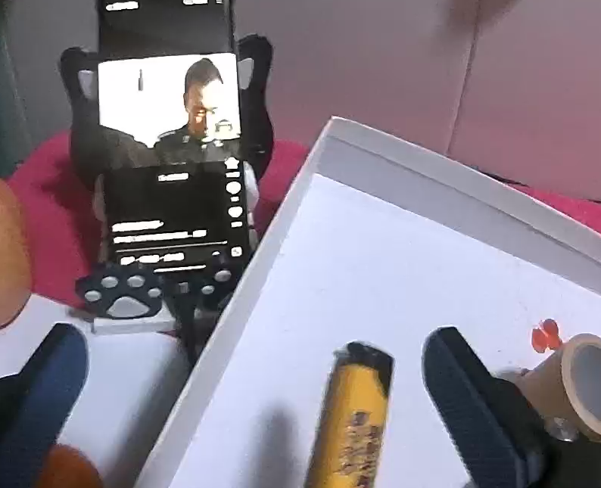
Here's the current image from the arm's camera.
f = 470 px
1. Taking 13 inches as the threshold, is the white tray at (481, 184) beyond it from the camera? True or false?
False
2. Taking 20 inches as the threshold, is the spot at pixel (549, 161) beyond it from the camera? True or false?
False
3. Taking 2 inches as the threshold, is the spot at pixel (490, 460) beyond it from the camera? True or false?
True
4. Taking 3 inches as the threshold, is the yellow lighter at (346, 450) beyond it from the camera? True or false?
True
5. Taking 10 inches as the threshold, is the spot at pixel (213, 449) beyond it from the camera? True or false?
False
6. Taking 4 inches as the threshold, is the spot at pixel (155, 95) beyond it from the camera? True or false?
True
